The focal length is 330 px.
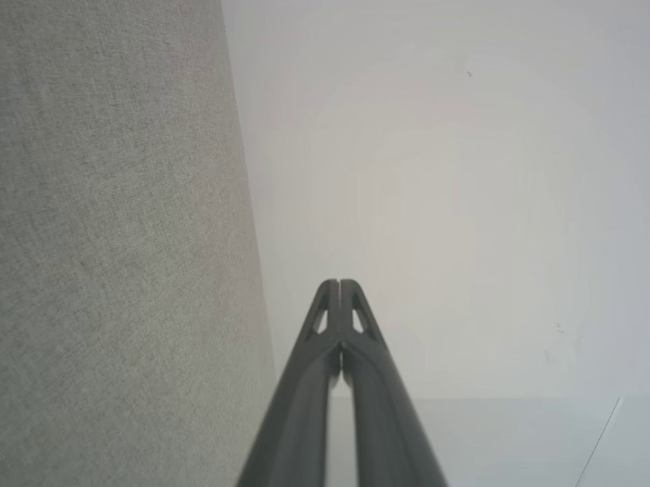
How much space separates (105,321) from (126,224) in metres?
0.056

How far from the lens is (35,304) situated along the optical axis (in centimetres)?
15.1

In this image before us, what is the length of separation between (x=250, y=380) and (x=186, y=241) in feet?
0.769

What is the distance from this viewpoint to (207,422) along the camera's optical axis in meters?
0.302

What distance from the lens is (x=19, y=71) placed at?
0.454 feet

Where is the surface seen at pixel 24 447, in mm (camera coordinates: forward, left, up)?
(148, 131, -90)

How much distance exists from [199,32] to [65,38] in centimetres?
16.5

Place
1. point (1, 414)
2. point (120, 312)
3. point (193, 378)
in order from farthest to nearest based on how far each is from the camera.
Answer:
point (193, 378) > point (120, 312) > point (1, 414)

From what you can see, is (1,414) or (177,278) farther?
(177,278)

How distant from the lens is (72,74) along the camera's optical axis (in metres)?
0.164

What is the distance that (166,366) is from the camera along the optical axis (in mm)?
241

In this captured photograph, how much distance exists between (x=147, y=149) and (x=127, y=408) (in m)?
0.162

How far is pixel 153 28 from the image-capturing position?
227 mm

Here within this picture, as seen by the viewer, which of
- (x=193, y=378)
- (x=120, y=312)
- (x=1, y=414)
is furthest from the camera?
(x=193, y=378)

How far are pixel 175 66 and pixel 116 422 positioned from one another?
9.73 inches

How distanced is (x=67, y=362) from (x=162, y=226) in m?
0.098

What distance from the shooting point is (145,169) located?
0.712ft

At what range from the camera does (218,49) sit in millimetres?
339

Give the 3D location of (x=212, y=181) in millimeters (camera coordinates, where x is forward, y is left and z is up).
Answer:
(310, 102, 57)

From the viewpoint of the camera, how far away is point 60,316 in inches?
6.40

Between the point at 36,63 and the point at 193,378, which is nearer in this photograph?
the point at 36,63

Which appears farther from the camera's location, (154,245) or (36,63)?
(154,245)

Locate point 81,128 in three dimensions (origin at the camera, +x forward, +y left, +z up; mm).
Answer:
(170, 123, 58)
